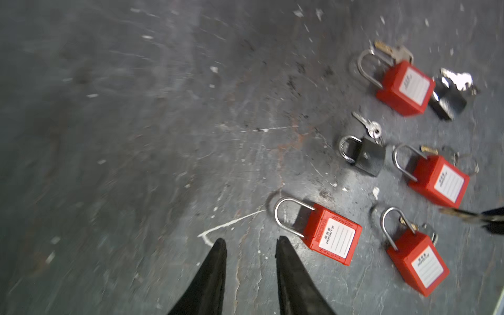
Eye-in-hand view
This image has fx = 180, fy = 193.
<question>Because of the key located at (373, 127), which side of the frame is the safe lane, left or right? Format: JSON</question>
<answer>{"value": "left"}</answer>
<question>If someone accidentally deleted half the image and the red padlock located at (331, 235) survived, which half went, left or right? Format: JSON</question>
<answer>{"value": "left"}</answer>
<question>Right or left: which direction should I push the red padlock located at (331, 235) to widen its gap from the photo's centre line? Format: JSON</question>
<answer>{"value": "right"}</answer>
